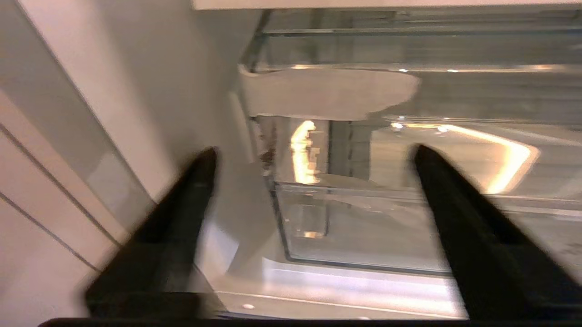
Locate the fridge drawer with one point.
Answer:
(363, 223)

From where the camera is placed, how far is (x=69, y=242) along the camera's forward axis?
25.1 centimetres
